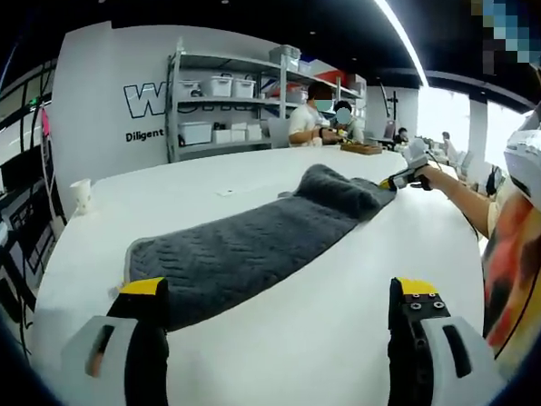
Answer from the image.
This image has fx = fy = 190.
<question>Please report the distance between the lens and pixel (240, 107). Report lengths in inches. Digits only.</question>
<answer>110.0</answer>
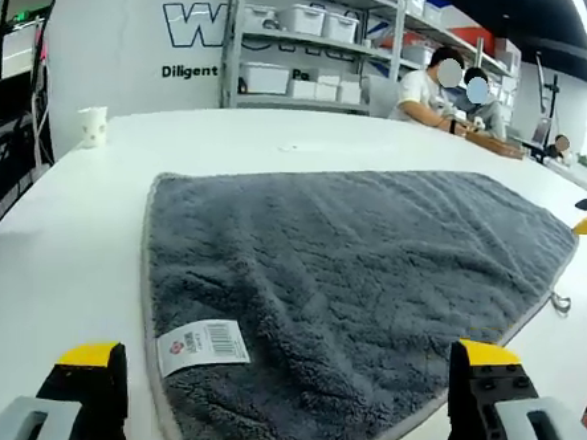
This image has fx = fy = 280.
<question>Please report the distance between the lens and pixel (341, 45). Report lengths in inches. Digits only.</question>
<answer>79.8</answer>
